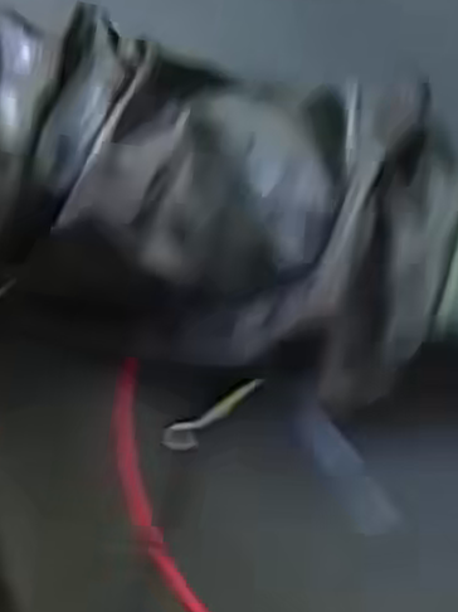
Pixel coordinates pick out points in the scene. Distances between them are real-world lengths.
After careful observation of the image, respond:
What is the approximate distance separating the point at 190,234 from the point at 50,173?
0.157ft

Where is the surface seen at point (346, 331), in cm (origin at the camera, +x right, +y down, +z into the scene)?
(3.6, 0.7, 30.0)

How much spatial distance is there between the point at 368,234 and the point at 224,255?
48mm

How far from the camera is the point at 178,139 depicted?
11.79 inches

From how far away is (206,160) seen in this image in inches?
11.85

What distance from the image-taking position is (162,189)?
0.995 ft

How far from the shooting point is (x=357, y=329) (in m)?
0.299

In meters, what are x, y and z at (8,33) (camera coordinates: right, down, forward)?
(-0.072, -0.088, 0.307)

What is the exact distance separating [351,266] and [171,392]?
119 mm

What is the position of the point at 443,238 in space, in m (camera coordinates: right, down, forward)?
(0.063, -0.020, 0.283)

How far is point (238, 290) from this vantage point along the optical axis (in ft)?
1.031

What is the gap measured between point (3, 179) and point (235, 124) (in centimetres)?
7.3

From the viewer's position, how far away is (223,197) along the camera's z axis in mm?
303

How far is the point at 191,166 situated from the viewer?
11.89 inches

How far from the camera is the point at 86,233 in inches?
12.11

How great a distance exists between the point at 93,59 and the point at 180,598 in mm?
178

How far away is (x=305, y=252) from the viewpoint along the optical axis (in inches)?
11.99

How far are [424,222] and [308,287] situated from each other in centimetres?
3.9
